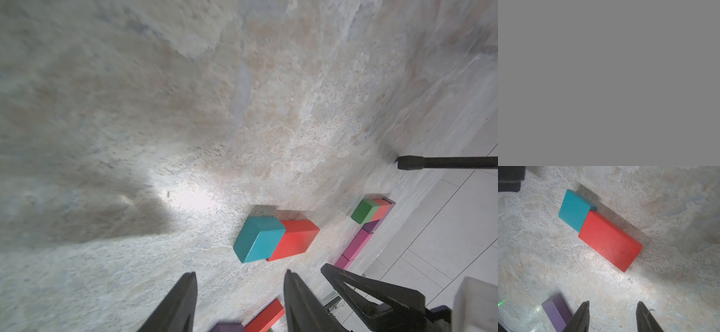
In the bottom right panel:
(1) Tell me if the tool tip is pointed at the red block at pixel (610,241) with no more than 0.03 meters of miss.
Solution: no
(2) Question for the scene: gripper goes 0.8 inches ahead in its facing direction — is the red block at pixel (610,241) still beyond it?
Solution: yes
